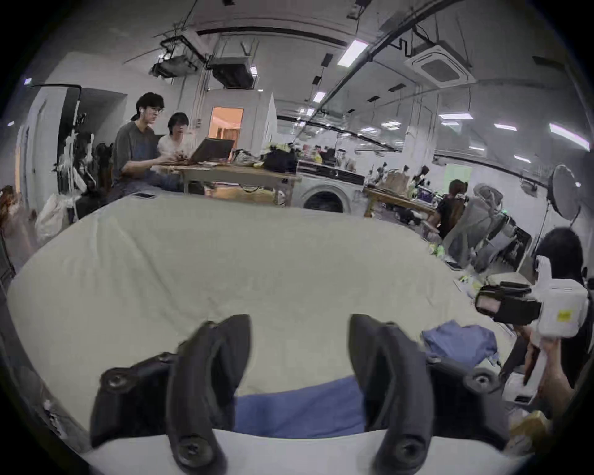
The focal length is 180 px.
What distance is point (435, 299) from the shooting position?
1.388 feet

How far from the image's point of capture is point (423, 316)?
1.157ft

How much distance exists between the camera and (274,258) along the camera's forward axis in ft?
1.63

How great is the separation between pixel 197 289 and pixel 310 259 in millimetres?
328

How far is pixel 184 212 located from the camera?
2.195 ft

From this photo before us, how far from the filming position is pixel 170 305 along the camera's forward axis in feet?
0.86

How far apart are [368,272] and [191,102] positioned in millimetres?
6546

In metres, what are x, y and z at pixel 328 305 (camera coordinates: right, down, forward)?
(0.069, 0.146, 0.365)

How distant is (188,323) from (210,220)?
488 mm

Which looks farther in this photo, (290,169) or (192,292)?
(290,169)

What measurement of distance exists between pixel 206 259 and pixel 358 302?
396 millimetres

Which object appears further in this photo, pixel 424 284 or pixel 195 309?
pixel 424 284

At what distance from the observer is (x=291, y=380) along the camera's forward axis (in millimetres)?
203

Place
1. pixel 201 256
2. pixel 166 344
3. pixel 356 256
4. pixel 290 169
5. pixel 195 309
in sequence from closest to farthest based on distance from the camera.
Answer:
pixel 166 344, pixel 195 309, pixel 201 256, pixel 356 256, pixel 290 169

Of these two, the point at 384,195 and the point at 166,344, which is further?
the point at 384,195

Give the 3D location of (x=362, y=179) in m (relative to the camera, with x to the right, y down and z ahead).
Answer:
(0.545, -0.495, 1.368)

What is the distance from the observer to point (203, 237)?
518 mm

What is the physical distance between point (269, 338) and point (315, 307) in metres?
0.12

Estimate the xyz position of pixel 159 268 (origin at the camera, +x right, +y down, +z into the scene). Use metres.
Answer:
(-0.332, 0.072, 0.337)

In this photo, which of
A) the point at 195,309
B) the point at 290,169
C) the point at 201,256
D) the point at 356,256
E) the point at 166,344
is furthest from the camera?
the point at 290,169

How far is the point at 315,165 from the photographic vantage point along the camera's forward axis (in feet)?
4.21

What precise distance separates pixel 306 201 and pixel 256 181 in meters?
0.45

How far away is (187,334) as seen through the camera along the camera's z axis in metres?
0.23
